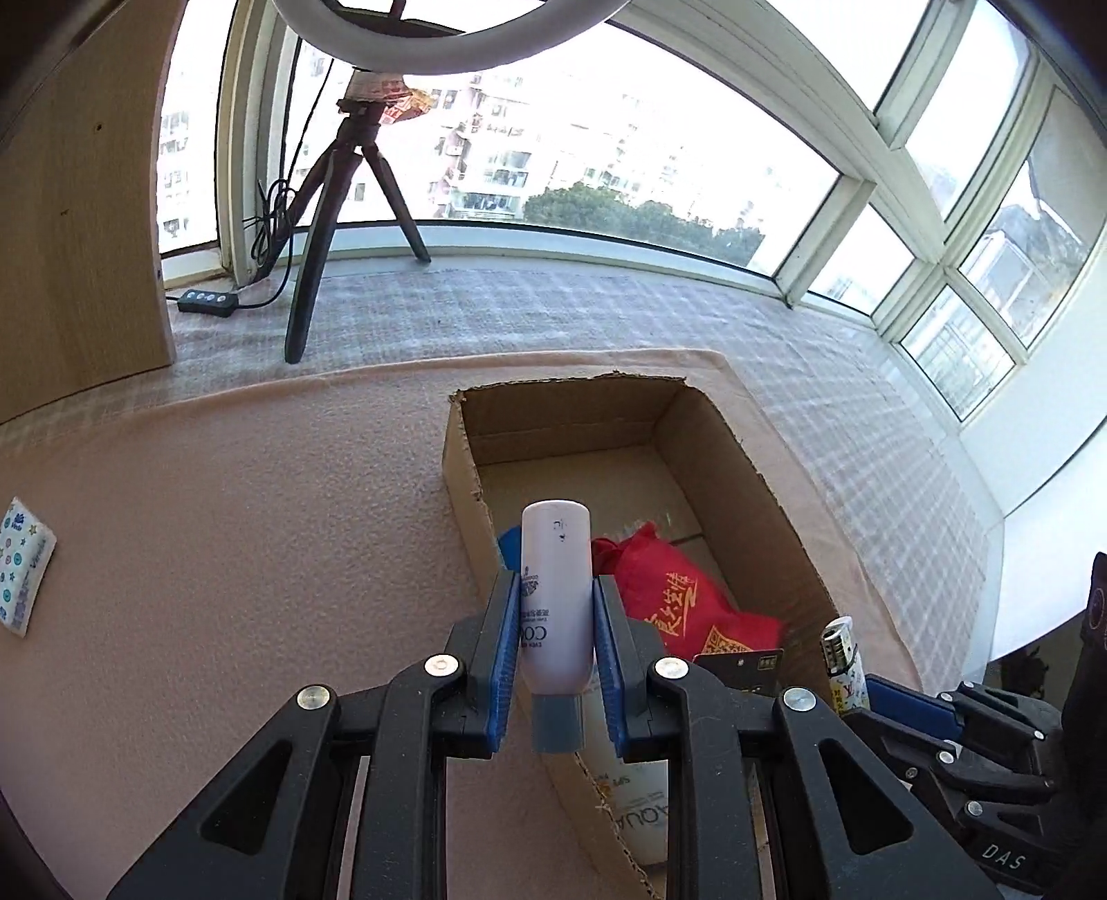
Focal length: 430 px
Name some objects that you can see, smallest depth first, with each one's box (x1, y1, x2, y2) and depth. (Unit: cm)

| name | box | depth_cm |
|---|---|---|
| white bottle | [520, 500, 594, 753] | 10.4 |
| white bottle | [581, 674, 668, 868] | 13.1 |
| black card | [693, 649, 783, 696] | 16.4 |
| red fabric pouch | [592, 522, 785, 660] | 19.6 |
| blue plastic object | [498, 526, 521, 573] | 20.9 |
| black tripod | [255, 0, 457, 363] | 21.3 |
| cardboard box | [443, 373, 839, 898] | 30.6 |

